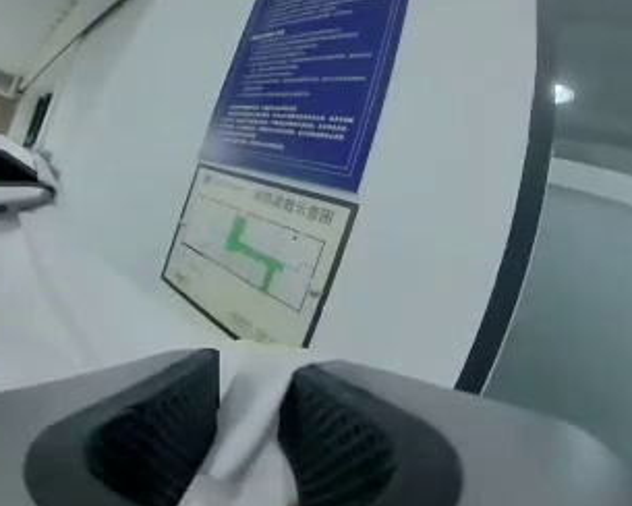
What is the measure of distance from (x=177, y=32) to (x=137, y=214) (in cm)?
49.4

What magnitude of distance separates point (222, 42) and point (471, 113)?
475 mm

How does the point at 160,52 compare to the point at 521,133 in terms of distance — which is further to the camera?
the point at 160,52

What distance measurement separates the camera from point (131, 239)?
1.895 ft

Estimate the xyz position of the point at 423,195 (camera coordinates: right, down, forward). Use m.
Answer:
(0.105, -0.053, 0.304)

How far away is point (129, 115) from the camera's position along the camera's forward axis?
0.693 meters

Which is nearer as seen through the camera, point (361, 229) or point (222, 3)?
point (361, 229)

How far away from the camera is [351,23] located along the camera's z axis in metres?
0.352

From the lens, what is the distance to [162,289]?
49.6 cm

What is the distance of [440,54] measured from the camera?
29.8 cm

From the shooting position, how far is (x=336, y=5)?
0.365m

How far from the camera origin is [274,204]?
391 millimetres

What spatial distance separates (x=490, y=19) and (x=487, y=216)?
8.33 inches

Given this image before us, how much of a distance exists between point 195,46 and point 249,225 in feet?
1.518

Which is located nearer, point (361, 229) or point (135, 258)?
point (361, 229)

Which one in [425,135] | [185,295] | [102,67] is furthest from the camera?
[102,67]

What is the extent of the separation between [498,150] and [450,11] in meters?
0.174

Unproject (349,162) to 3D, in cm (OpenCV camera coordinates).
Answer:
(3.9, -9.8, 34.3)

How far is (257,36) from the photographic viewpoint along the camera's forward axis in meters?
0.442

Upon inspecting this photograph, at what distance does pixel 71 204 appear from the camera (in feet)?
2.839

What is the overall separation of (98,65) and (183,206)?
1.163 m

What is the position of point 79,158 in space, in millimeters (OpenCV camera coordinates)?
(-851, -323, 896)

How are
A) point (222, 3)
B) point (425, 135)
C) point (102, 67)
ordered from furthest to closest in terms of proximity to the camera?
point (102, 67) → point (222, 3) → point (425, 135)
